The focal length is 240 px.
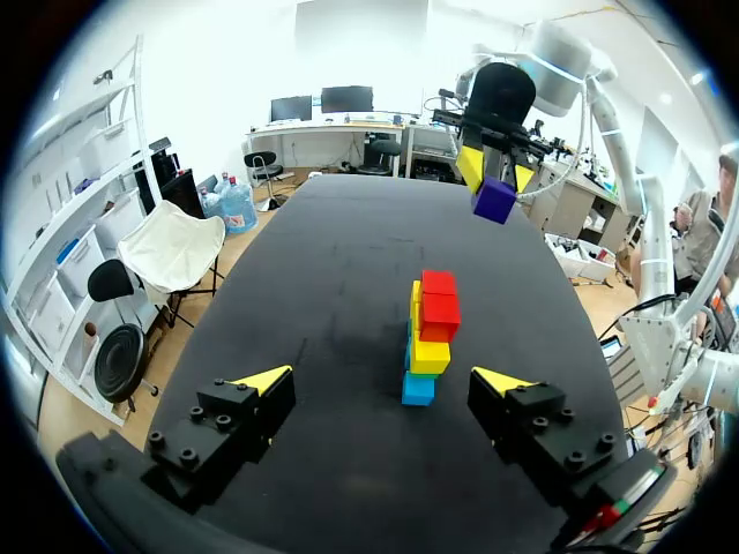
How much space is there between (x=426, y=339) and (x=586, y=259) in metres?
2.174

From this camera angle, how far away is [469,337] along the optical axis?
0.317 meters

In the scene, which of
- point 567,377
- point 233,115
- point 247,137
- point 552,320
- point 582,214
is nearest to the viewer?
point 567,377

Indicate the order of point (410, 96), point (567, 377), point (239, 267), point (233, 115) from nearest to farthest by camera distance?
1. point (567, 377)
2. point (239, 267)
3. point (233, 115)
4. point (410, 96)

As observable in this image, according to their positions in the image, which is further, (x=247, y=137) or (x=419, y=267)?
(x=247, y=137)

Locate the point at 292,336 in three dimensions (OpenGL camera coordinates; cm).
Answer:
(-11.8, -7.3, -30.6)

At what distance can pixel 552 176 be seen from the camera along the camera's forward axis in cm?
151.8

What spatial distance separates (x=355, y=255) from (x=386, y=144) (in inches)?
75.49

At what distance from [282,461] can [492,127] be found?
42.2 centimetres

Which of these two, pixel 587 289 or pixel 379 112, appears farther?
pixel 379 112

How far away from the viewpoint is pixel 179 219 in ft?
3.348

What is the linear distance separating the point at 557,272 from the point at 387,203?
44.5 cm

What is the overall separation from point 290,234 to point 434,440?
450 mm

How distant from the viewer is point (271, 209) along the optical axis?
2.188 metres

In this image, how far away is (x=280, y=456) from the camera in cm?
19.1

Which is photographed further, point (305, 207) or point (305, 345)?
point (305, 207)

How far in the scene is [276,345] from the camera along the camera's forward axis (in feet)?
0.959

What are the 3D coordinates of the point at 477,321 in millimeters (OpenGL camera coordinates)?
(144, -59, -339)

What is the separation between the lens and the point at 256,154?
1.670 meters

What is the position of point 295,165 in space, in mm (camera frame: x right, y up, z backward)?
(-1259, 1714, -3131)

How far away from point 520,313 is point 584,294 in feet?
6.115

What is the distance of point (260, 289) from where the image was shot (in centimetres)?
36.4

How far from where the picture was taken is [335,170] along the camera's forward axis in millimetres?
3058
